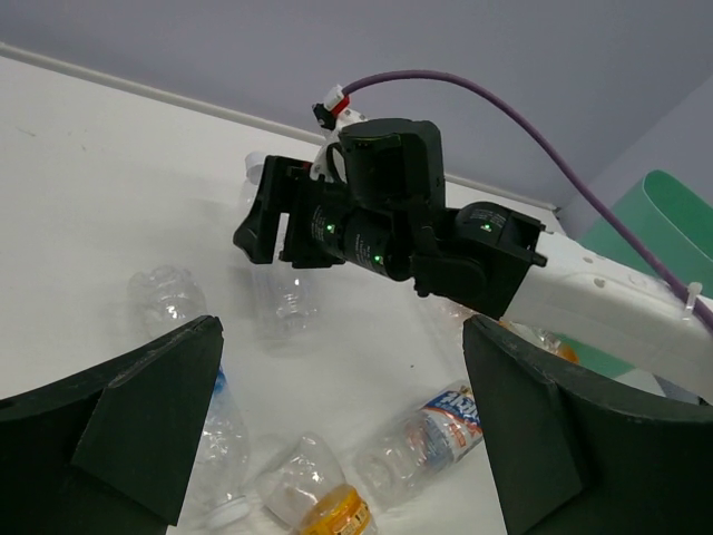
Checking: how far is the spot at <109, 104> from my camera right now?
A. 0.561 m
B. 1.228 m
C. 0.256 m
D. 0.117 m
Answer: A
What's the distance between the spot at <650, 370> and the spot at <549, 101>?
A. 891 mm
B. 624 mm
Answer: B
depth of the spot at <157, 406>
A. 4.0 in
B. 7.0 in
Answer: A
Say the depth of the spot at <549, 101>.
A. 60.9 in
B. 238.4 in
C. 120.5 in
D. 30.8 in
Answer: D
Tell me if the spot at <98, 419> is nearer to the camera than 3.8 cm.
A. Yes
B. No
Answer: B
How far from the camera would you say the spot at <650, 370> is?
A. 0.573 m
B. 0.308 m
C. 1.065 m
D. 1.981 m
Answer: B
